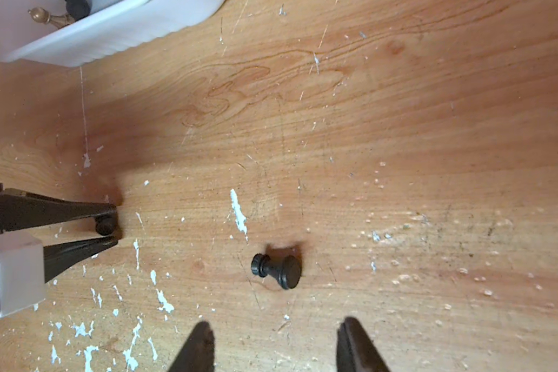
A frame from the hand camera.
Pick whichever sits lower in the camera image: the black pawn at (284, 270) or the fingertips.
the fingertips
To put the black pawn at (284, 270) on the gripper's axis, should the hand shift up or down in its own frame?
down
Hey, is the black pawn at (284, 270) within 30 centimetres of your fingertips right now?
yes
